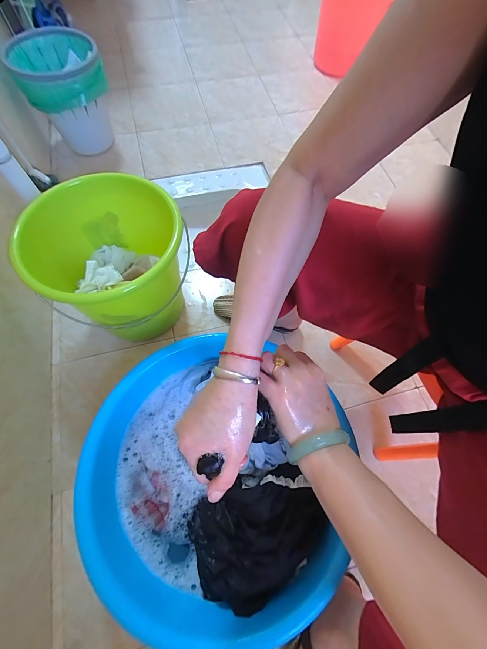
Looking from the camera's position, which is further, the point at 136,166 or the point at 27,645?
the point at 136,166

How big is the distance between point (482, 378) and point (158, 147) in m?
1.205

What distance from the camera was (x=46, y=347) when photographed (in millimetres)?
700

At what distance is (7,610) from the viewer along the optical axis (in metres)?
0.450

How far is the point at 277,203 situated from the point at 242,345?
0.486 feet

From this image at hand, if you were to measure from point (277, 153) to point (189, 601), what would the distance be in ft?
4.489

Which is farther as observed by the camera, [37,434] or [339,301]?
[37,434]

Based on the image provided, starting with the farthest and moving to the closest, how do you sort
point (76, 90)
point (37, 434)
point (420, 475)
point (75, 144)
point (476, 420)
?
point (75, 144) → point (76, 90) → point (420, 475) → point (37, 434) → point (476, 420)

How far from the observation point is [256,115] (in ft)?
3.866

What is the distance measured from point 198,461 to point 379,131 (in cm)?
31.5

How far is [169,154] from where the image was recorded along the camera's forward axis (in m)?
1.055

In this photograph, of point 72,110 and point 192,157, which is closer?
point 72,110

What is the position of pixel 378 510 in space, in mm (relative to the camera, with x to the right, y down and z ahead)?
(108, 148, 224)

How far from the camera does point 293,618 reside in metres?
0.425

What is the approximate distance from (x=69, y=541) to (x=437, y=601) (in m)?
0.695

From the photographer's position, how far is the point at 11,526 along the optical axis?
495 mm

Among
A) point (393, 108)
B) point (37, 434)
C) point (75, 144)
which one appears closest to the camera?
point (393, 108)

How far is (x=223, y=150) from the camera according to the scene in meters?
1.093

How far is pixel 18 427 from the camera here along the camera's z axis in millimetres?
556

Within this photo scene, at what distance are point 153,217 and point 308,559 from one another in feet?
2.658

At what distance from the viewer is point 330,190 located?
28.3 centimetres

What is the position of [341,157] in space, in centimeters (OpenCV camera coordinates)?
(8.7, -14.8, 24.5)

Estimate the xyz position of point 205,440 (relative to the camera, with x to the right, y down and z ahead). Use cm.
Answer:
(-3.4, 10.3, 24.9)
